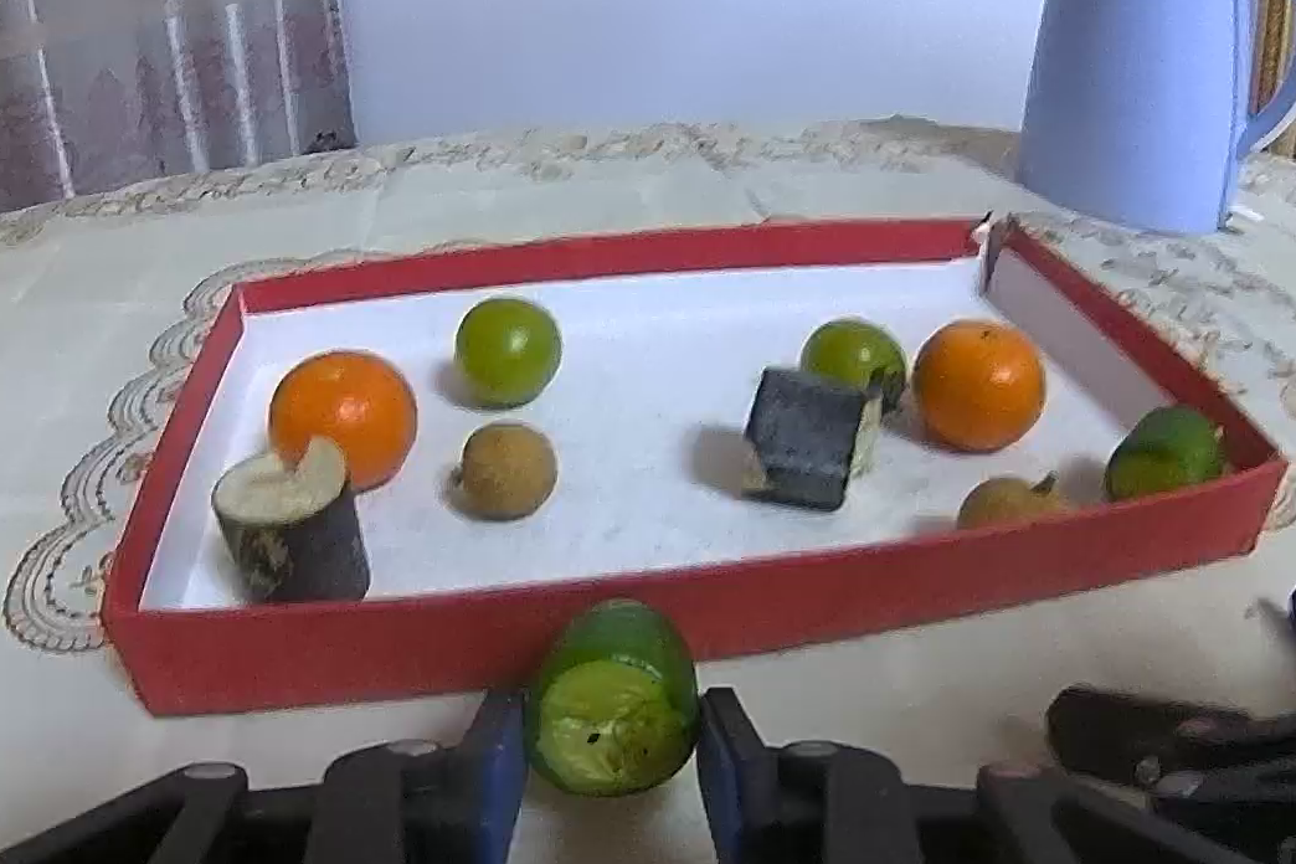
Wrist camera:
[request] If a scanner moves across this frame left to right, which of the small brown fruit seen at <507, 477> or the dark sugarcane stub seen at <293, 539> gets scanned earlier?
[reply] the dark sugarcane stub
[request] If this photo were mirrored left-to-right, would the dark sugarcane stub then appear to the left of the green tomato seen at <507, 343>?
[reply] no
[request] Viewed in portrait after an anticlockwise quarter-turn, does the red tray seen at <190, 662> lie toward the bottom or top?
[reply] bottom
